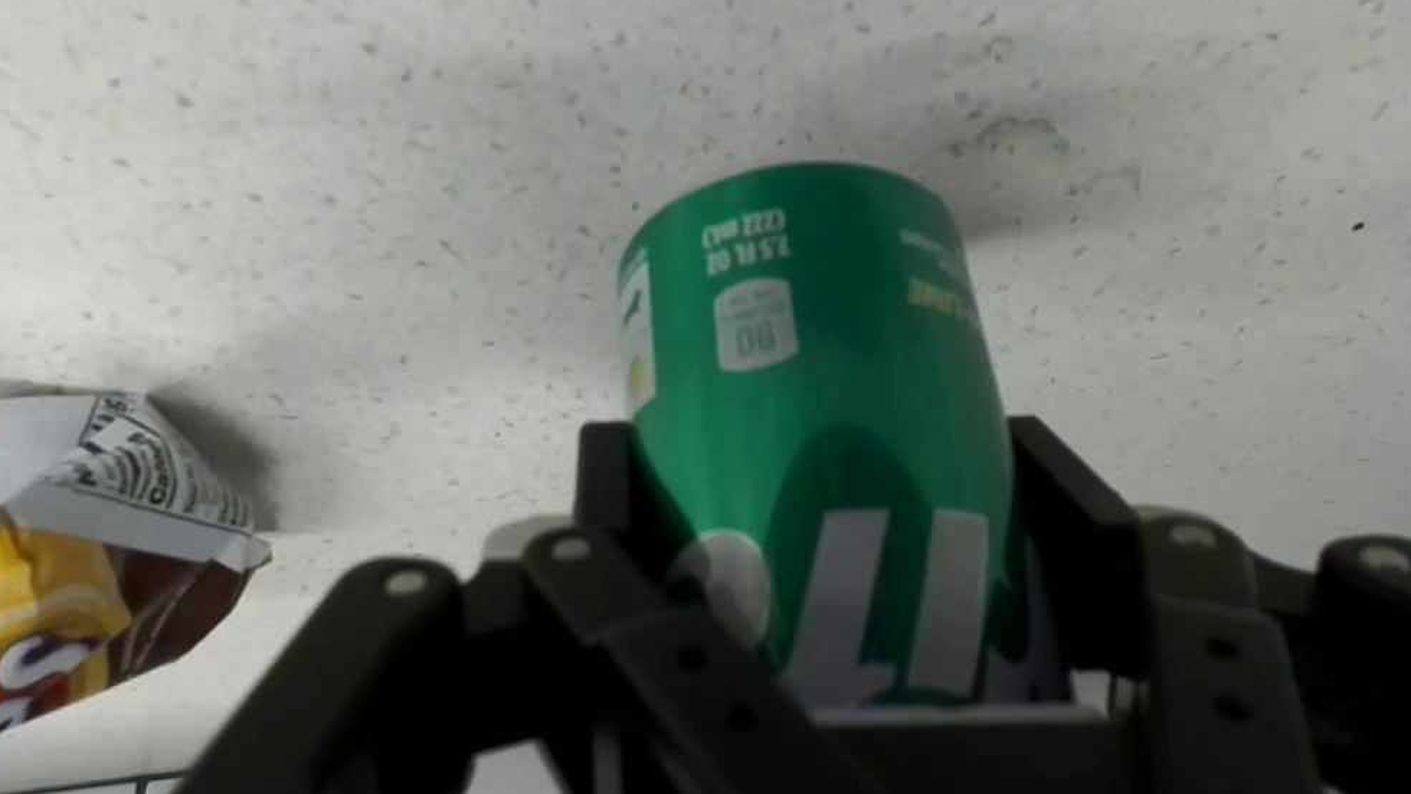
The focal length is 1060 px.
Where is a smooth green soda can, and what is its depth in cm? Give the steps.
Pixel: (825, 339)
Edge pixels: (658, 486), (1000, 400)
Span in the image = √((1000 − 658)² + (486 − 400)²) = 353 px
True span ≈ 4.8 cm
Depth = focal length × true span ÷ span in the image = 1060 × 4.8 ÷ 353 = 14.4 cm
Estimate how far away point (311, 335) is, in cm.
24.2
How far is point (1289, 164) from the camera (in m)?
0.23
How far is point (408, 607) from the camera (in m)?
0.11
